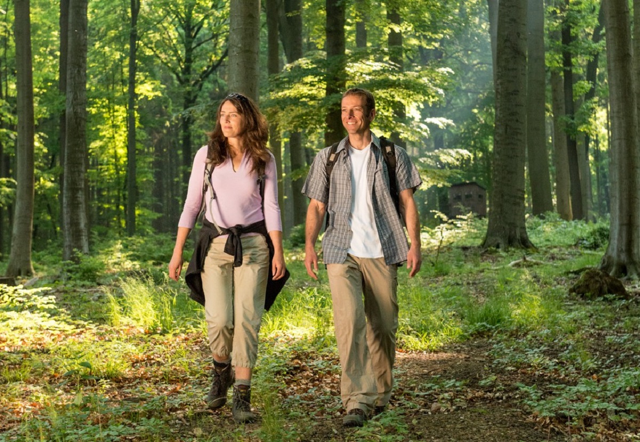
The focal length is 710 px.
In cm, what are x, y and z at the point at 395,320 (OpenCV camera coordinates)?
(56, 74, 528)

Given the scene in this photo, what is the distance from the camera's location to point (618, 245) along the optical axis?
10781mm

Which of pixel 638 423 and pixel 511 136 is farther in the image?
pixel 511 136

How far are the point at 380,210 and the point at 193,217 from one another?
1.42 metres

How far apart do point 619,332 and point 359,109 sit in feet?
14.3

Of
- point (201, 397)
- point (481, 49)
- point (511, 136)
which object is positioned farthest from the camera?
point (481, 49)

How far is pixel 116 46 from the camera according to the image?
32.1m

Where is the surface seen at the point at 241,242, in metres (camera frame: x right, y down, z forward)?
(-0.57, 0.16, 5.22)

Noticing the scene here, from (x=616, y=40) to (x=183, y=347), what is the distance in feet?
25.0

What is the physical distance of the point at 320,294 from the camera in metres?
10.7

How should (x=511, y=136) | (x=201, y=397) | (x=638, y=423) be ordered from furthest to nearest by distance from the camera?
(x=511, y=136)
(x=201, y=397)
(x=638, y=423)

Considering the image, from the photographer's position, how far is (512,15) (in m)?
15.8

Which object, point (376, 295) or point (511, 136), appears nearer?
point (376, 295)

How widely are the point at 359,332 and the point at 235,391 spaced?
1002 millimetres

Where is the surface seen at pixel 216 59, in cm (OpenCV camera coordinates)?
(-510, -792, 3512)

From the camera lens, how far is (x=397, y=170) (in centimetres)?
524

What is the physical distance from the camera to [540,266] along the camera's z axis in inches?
529

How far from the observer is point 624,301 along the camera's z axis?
9133mm

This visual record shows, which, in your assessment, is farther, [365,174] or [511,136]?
[511,136]

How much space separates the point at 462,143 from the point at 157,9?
1941 centimetres

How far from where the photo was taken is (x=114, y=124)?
106ft

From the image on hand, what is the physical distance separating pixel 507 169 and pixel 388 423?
11975mm

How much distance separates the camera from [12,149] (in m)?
28.7
